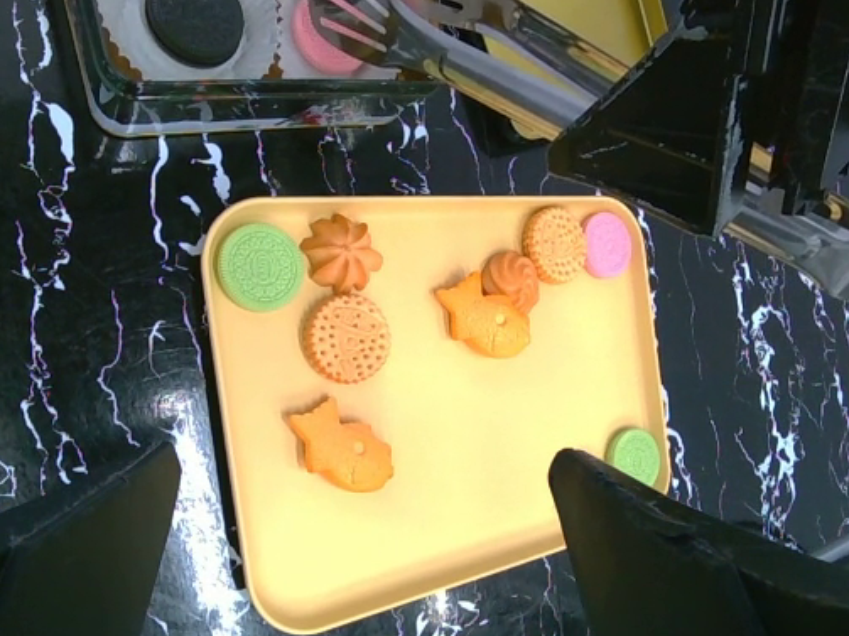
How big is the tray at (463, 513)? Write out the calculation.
Physical span ≈ 22.3 cm
Edges: (415, 196), (464, 580)
Apparent span = √((464 - 415)² + (580 - 196)²) = 387 px
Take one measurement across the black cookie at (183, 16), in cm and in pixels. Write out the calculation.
Physical span ≈ 4.5 cm
Edges: (147, 16), (242, 16)
Apparent span = 242 - 147 = 95 px
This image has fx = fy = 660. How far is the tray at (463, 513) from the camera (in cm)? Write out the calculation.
Depth = focal length · physical span / apparent span = 660 · 22.3 / 387 = 38.0 cm
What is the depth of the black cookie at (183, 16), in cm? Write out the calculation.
Depth = focal length · physical span / apparent span = 660 · 4.5 / 95 = 31.3 cm
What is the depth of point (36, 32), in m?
0.293
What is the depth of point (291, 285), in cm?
33.6
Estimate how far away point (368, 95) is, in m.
0.323
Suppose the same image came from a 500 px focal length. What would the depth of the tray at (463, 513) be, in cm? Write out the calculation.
Depth = focal length · physical span / apparent span = 500 · 22.3 / 387 = 28.8 cm
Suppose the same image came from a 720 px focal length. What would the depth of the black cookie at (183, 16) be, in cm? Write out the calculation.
Depth = focal length · physical span / apparent span = 720 · 4.5 / 95 = 34.1 cm
